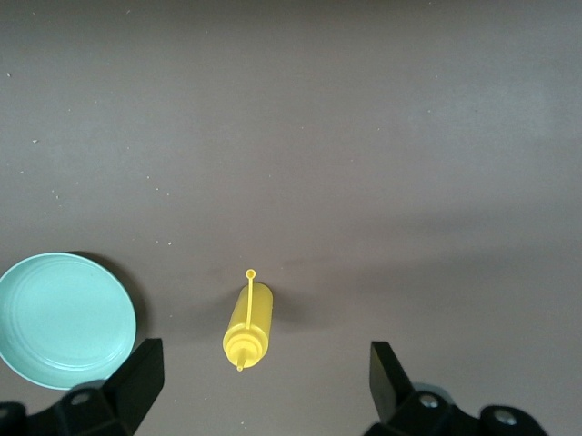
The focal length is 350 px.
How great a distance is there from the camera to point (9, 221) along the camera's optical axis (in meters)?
0.482

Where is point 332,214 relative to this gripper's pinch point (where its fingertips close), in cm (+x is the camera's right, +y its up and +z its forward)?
(6.5, 6.6, 32.6)

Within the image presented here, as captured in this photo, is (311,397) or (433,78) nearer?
(433,78)

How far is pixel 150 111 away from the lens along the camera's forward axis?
1.529ft

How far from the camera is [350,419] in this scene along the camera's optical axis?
53.4 cm

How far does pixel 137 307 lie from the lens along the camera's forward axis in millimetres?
503

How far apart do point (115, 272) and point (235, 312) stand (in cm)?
21.1

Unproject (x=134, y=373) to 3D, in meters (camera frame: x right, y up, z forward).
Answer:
(-0.055, -0.054, 0.121)

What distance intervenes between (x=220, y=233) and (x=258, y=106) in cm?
18.1

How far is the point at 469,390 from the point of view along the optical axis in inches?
20.91

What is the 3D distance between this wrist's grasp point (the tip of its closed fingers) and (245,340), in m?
0.204

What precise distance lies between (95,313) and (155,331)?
0.290ft

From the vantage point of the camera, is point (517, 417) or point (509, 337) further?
point (509, 337)

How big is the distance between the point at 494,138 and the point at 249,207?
1.148 feet

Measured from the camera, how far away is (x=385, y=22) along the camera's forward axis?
45.7 cm

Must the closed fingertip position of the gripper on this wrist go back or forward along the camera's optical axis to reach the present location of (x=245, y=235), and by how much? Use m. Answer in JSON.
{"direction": "forward", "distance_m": 0.328}

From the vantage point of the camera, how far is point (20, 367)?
48.9cm

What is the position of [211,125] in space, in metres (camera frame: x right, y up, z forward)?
(-0.110, 0.126, 0.470)

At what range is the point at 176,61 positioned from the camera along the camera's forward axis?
0.458 m

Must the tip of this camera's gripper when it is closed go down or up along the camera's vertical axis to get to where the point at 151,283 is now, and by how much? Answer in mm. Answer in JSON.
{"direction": "down", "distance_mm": 32}

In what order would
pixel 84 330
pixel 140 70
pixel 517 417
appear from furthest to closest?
pixel 84 330, pixel 140 70, pixel 517 417

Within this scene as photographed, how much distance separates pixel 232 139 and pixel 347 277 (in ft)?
0.821

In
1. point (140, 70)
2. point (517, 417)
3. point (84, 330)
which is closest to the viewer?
point (517, 417)

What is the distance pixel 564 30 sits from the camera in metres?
0.463

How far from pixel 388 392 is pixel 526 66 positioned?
20.51 inches

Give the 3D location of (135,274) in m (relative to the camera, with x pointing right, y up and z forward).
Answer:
(-0.224, -0.078, 0.496)

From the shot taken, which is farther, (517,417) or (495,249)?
(495,249)
